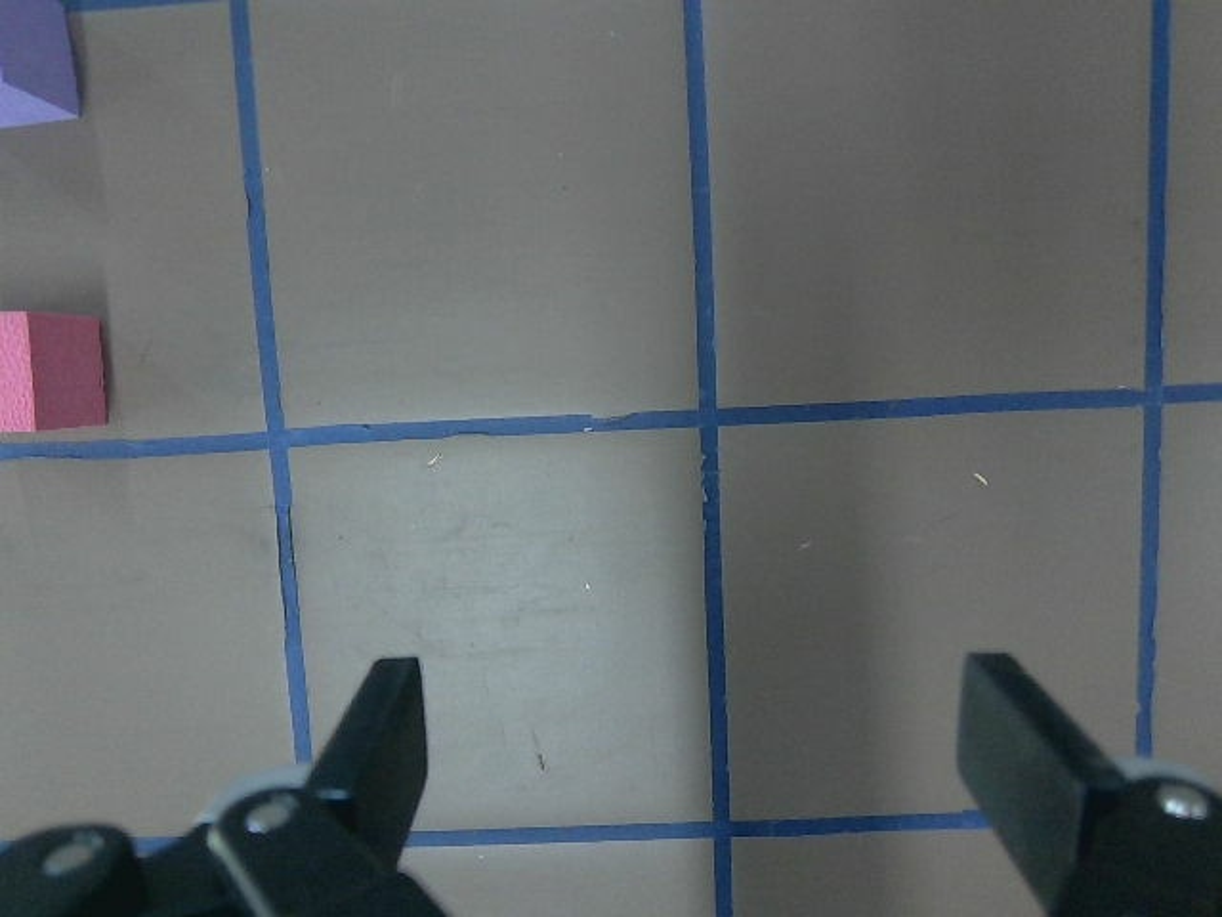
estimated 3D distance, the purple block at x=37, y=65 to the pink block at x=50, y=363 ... 150 millimetres
